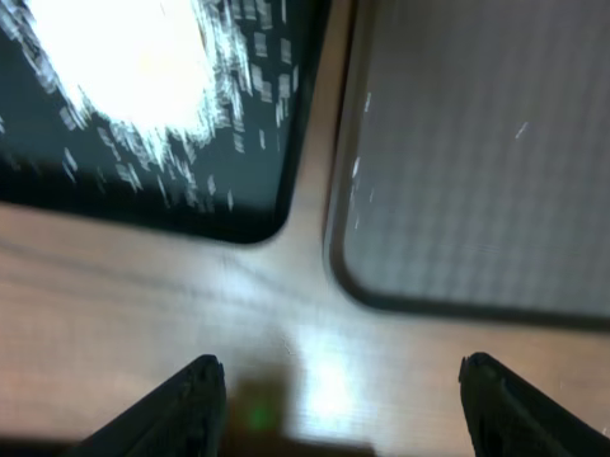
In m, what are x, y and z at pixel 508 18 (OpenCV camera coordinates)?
(0.133, -0.138, 0.257)

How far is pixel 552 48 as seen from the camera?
0.857 ft

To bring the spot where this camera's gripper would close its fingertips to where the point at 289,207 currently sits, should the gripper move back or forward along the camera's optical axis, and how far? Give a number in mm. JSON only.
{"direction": "forward", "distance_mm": 170}

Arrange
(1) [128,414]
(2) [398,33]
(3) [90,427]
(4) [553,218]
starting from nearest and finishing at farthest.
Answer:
(1) [128,414] < (2) [398,33] < (4) [553,218] < (3) [90,427]

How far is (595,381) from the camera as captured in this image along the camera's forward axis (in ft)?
1.032

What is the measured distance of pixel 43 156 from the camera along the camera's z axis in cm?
27.0

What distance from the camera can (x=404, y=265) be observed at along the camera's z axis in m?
0.290

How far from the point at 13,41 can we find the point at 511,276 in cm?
35.7

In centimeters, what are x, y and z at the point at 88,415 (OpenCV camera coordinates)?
(-15.7, 13.6, 31.1)

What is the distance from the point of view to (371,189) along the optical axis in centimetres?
27.8

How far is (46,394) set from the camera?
12.07 inches

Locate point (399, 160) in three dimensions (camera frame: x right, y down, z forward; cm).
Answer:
(6.4, -4.6, 27.5)

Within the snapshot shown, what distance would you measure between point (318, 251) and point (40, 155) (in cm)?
18.6

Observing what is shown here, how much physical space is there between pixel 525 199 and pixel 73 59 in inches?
12.11

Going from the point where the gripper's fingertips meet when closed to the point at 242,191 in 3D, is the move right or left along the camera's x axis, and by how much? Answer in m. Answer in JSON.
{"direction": "left", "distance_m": 0.048}

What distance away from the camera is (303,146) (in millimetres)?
268

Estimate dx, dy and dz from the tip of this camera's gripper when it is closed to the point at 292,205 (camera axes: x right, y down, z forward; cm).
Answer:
(-1.5, -5.0, 18.7)

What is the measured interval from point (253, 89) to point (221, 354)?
7.32 inches

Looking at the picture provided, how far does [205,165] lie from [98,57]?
0.287 feet

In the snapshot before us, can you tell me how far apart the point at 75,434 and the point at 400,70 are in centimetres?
34.6

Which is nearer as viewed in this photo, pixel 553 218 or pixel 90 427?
pixel 553 218

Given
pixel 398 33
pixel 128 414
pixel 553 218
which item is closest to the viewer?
pixel 128 414

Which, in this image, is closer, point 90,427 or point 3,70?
point 3,70

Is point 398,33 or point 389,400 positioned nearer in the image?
point 398,33

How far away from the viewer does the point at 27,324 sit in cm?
29.5

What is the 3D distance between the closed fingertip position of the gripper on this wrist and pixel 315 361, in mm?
222

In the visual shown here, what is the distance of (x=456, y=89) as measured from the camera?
266mm
